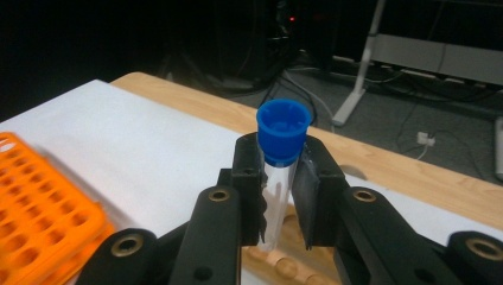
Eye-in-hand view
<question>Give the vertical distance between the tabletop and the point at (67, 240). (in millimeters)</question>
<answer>49</answer>
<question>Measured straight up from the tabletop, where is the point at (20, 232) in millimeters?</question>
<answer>49</answer>
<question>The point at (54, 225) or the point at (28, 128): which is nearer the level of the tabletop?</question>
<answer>point at (28, 128)</answer>
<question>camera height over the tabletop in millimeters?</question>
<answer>257</answer>
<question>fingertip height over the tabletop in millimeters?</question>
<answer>178</answer>
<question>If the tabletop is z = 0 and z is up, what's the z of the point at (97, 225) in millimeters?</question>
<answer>47</answer>
